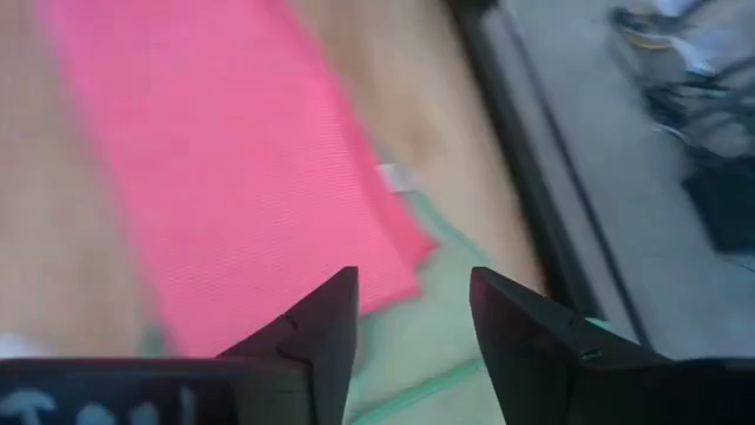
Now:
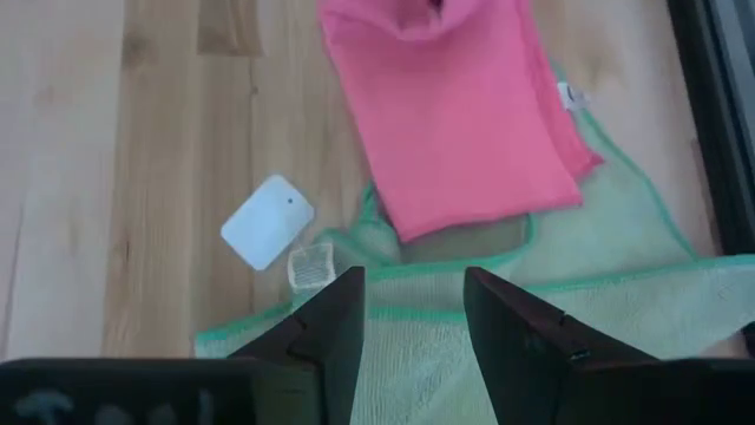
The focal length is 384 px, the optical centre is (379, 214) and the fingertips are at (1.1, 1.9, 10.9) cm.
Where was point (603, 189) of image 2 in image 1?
[442, 273]
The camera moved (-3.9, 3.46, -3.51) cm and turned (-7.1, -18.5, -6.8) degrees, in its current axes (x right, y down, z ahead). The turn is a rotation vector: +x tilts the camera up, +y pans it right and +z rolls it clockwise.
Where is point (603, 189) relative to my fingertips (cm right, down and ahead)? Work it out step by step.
Match in image 1: (442, 273)
Lens distortion: small
Without the rotation = (442, 273) rotated by (7.1, 18.5, 6.8) degrees = (574, 244)
Shift in y = 244 - 189 = 55 px
Pixels from centre = 244 - 214 = 30 px
Depth = (focal length × move down - pixels from centre × move ahead) / shift = (384 × 3.46 - 30 × (-3.51)) / 55 = (1328.64 - (-105.3)) / 55 = 1433.94 / 55 = 26.1 cm
Right of the camera = (x - centre x) × depth / focal length = (603 - 379) × 26.1 / 384 = 15.2 cm
Down from the camera = (y - centre y) × depth / focal length = (189 - 214) × 26.1 / 384 = -1.7 cm
From the fingertips = (right, down, depth) - fingertips = (15.2, -1.7, 26.1) - (1.1, 1.9, 10.9) = (14.1, -3.6, 15.2) cm
Between the fingers? no
